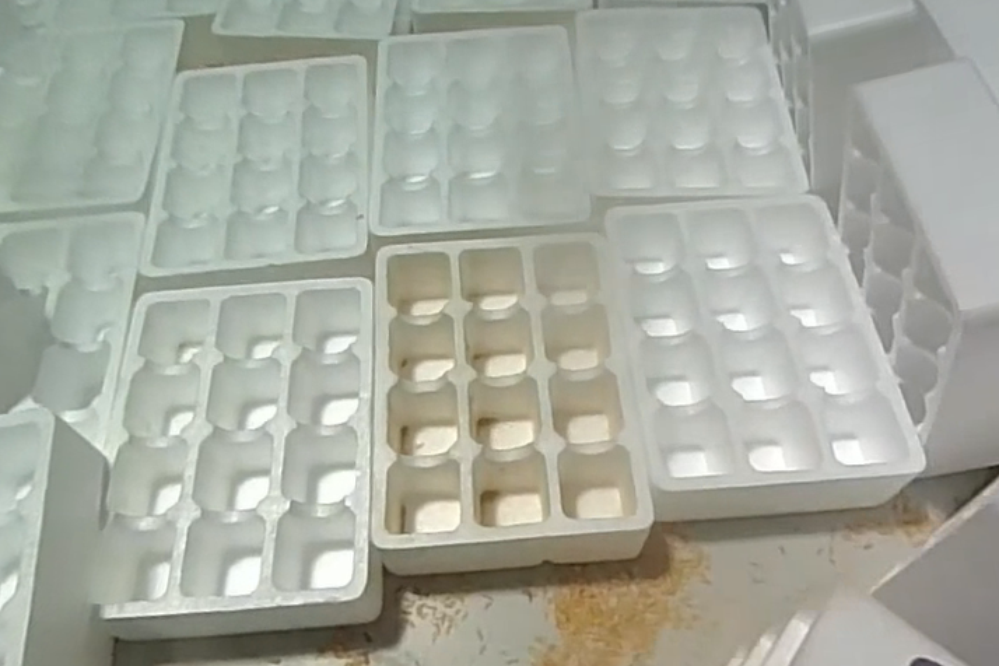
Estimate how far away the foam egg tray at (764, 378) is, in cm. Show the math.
Edge pixels: (733, 200), (789, 514)
Actual size ≈ 24.4 cm
Apparent size = √((789 − 733)² + (514 − 200)²) = 319 px
Focal length ≈ 810 px
Distance = focal length × actual size / apparent size = 810 × 24.4 / 319 = 62.0 cm
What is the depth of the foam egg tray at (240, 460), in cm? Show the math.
Edge pixels: (240, 284), (240, 634)
Actual size ≈ 25.3 cm
Apparent size = 634 − 284 = 350 px
Distance = focal length × actual size / apparent size = 810 × 25.3 / 350 = 58.6 cm
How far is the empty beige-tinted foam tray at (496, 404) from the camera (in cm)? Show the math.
Edge pixels: (513, 238), (513, 568)
Actual size ≈ 24.7 cm
Apparent size = 568 − 238 = 330 px
Distance = focal length × actual size / apparent size = 810 × 24.7 / 330 = 60.6 cm
